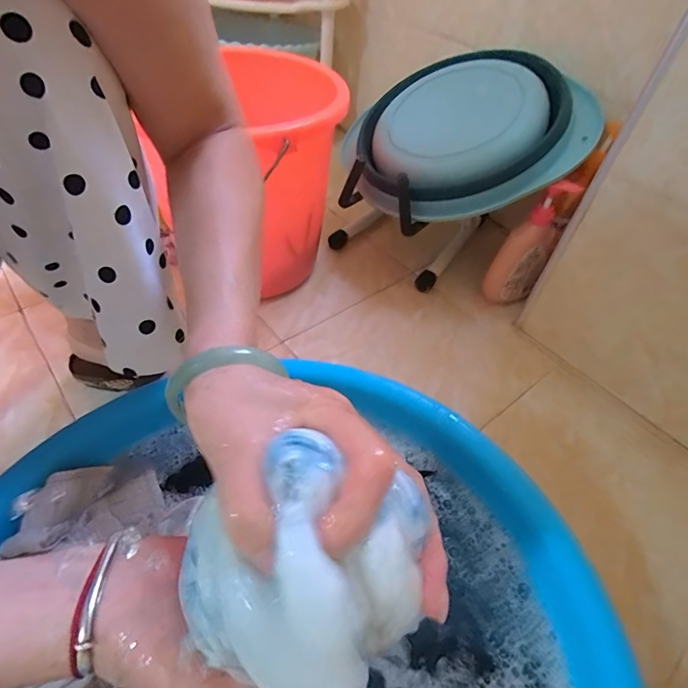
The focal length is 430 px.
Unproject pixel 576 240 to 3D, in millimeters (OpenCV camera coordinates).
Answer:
(338, -150, 622)

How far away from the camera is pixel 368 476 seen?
0.167 meters

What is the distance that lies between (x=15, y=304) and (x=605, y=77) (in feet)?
3.283

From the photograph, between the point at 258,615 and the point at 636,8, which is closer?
the point at 258,615

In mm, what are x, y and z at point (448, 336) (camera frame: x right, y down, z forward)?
(177, -13, 726)

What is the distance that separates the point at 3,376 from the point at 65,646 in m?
0.557

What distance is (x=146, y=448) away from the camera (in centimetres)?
40.7

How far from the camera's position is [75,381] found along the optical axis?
2.000 ft

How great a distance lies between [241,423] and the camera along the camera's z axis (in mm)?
192

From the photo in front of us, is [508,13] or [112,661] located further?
[508,13]

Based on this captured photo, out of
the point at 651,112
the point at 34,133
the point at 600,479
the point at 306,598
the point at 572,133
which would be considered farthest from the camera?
the point at 572,133

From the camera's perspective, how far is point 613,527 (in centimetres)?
52.9

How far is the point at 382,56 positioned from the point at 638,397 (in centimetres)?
87.9

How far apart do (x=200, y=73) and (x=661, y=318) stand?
0.616m

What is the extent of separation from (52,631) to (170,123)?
0.288 metres

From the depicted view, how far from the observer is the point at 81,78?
228 millimetres

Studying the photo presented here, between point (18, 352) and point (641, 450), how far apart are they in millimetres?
907

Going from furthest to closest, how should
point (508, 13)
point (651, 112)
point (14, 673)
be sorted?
point (508, 13)
point (651, 112)
point (14, 673)

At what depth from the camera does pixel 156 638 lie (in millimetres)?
187

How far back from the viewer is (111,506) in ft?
1.213

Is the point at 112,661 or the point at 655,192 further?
the point at 655,192

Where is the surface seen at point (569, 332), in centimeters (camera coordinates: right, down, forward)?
(36.3, -1.9, 68.8)

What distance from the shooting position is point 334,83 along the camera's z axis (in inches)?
23.53
